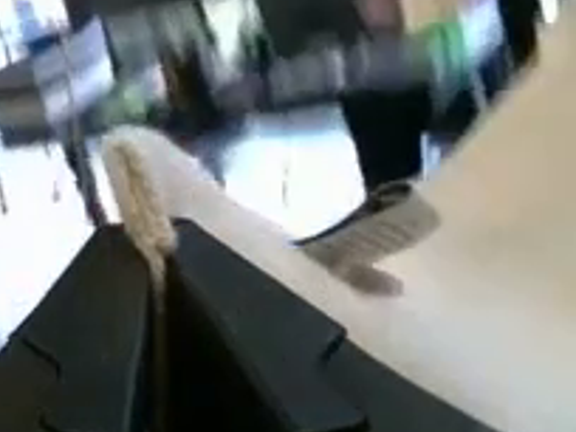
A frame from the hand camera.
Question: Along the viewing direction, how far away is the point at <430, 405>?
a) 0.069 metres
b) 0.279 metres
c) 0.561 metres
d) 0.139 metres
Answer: a

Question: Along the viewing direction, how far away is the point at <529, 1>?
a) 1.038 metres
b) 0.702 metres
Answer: a

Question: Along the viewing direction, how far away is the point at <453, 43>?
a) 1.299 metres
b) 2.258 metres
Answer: b

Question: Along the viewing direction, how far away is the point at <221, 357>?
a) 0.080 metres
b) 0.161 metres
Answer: a

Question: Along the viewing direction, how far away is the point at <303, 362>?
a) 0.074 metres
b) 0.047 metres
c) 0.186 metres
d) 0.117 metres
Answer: a

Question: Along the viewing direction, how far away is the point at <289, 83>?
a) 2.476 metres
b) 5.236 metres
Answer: a

